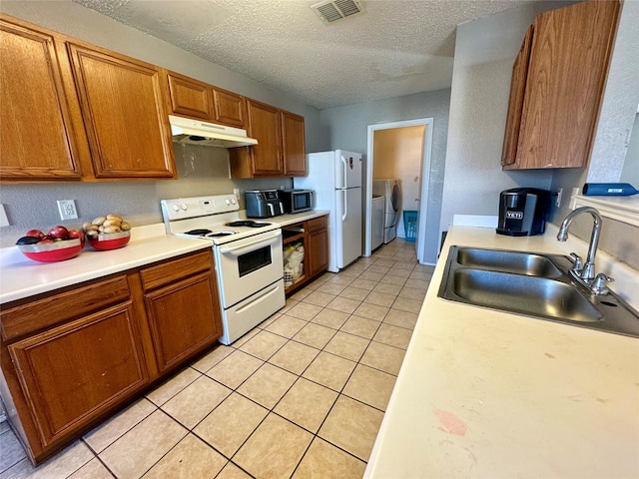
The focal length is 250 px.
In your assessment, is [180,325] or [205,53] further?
[205,53]

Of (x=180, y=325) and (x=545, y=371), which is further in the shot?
(x=180, y=325)

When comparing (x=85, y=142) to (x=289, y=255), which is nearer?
(x=85, y=142)

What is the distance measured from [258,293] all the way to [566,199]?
2.23 m

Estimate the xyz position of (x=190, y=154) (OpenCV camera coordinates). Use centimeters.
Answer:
(-112, -74, 220)

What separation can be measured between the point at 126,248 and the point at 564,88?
8.46 feet

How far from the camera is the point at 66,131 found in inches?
52.4

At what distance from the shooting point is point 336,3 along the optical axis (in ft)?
5.26

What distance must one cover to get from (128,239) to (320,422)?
5.17 ft

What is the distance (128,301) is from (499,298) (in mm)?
1836

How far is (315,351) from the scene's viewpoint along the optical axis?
188 cm

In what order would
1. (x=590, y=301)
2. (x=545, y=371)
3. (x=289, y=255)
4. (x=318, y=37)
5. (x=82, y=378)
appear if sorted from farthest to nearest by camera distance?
(x=289, y=255) → (x=318, y=37) → (x=82, y=378) → (x=590, y=301) → (x=545, y=371)

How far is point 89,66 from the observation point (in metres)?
1.40

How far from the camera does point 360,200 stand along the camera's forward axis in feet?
12.2

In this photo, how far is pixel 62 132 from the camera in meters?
1.32

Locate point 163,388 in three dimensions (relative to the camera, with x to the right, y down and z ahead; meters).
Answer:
(-0.97, 0.93, 1.58)

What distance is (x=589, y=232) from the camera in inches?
47.3

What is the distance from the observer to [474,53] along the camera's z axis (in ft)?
6.15

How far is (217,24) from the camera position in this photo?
70.7 inches

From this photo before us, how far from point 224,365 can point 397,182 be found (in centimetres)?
452

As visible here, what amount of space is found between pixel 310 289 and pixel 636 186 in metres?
2.53

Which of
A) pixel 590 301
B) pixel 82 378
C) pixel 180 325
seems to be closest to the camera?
pixel 590 301

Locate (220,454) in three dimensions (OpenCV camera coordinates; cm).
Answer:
(-47, 102, 120)
